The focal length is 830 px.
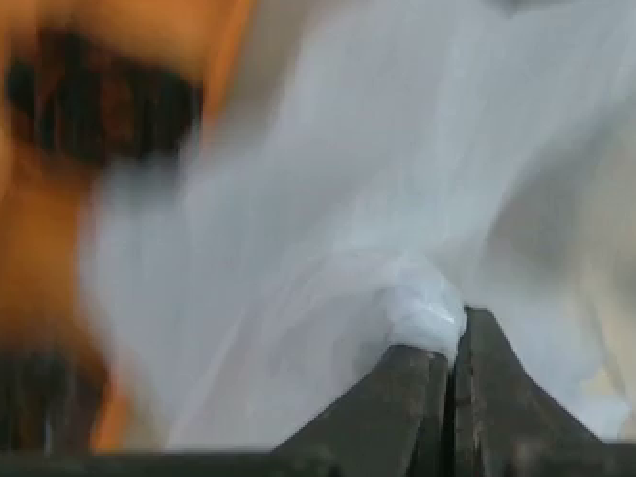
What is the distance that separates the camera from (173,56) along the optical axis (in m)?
0.487

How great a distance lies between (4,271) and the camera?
0.486 m

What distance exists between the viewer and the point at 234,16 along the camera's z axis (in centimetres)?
51.1

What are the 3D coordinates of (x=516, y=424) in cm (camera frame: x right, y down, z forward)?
(2.1, 2.0, 8.6)

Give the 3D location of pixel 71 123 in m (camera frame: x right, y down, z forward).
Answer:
(-0.125, -0.060, 0.458)

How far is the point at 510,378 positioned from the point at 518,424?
0.048ft

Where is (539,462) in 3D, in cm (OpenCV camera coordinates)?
(1.0, 1.0, 3.5)

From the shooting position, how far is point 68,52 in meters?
0.451

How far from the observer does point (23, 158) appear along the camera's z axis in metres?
0.449

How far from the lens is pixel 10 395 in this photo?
1.432 feet

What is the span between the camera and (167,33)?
1.727ft

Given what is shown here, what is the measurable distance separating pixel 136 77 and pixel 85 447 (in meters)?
0.192

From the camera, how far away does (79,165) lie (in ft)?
1.515

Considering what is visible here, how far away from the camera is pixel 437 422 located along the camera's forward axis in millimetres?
93
